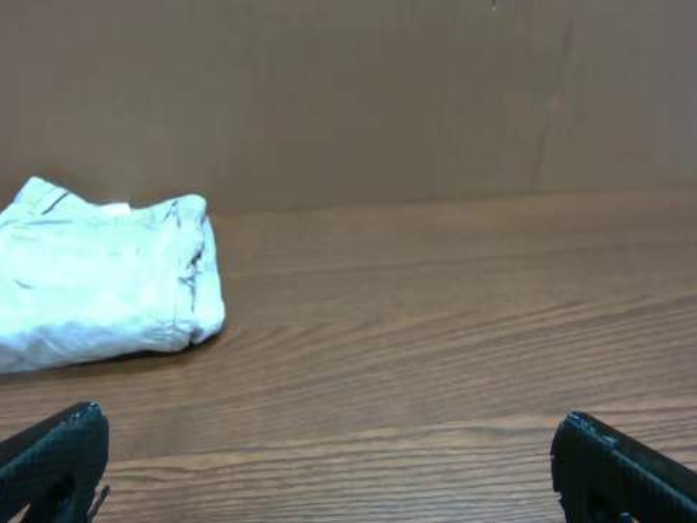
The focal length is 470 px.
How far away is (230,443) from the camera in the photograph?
293mm

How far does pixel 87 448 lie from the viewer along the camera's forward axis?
0.087 m

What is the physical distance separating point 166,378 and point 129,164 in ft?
1.034

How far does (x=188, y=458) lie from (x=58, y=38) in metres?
0.446

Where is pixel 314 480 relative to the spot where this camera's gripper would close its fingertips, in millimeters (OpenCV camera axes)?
(-16, 93, 177)

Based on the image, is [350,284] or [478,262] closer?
[350,284]

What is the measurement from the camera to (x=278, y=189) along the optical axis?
59.4 cm

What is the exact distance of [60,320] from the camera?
0.329 m

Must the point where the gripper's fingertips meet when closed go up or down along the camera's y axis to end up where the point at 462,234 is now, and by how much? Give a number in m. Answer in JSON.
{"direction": "up", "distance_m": 0.065}

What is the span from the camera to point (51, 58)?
0.481 m

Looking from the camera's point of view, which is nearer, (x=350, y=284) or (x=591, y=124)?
(x=350, y=284)

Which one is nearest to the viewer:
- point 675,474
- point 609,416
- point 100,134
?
point 675,474

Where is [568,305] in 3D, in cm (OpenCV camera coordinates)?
(19.7, 4.0, 42.7)

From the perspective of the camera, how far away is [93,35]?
476 millimetres

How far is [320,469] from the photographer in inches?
10.93

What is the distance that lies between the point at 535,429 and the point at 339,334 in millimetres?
159

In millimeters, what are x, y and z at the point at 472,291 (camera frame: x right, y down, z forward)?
(116, 28, 447)

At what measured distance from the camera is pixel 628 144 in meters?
0.639

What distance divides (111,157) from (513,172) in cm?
50.5

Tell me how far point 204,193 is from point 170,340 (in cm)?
28.3

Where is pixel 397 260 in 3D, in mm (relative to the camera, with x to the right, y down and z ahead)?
(50, -1, 495)

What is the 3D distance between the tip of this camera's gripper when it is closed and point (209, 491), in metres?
0.209

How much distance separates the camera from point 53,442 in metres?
0.076

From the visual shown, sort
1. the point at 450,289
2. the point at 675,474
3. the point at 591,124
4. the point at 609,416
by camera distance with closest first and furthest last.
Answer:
the point at 675,474 < the point at 609,416 < the point at 450,289 < the point at 591,124

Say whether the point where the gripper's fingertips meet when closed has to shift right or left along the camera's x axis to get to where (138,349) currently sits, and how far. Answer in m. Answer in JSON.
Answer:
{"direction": "left", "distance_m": 0.151}

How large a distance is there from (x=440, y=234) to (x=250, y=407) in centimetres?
31.3

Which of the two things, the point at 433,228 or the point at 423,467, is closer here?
the point at 423,467
